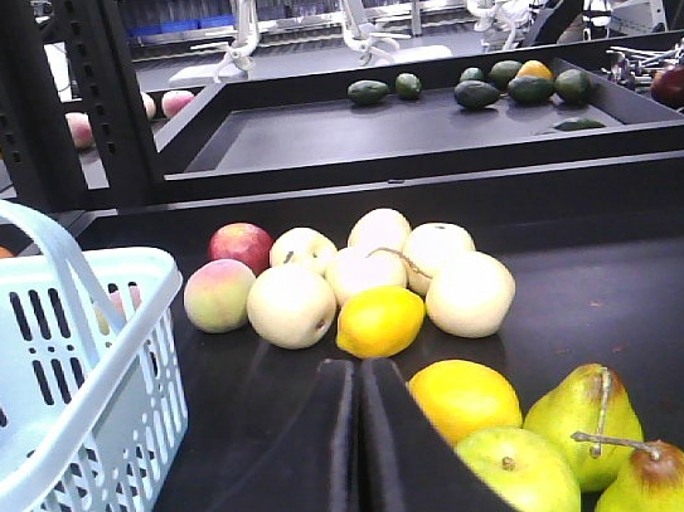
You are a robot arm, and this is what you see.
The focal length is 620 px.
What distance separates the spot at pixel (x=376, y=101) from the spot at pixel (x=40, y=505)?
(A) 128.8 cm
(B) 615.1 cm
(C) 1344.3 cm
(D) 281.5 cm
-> A
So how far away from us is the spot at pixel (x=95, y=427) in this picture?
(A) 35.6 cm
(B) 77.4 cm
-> A
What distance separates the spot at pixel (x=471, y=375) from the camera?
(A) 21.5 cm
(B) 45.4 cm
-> B
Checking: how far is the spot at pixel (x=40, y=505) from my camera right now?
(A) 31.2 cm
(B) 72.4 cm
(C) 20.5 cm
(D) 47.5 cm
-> A
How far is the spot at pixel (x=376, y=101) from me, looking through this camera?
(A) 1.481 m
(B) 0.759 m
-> A
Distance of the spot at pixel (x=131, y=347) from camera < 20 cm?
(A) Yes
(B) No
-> B
